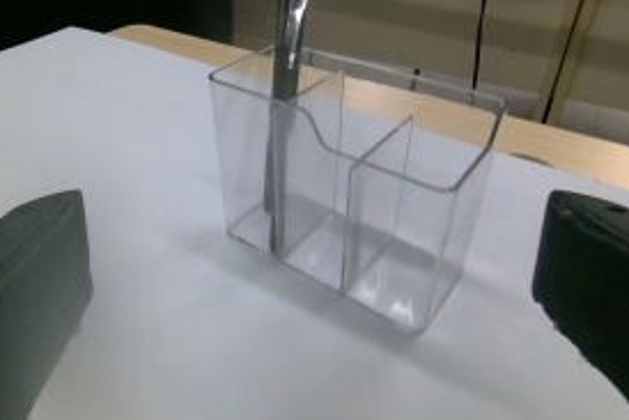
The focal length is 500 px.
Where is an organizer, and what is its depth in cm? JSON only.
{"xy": [354, 184], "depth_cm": 21.2}
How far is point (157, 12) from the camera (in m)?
1.22
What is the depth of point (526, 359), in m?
0.22
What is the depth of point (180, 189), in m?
0.34
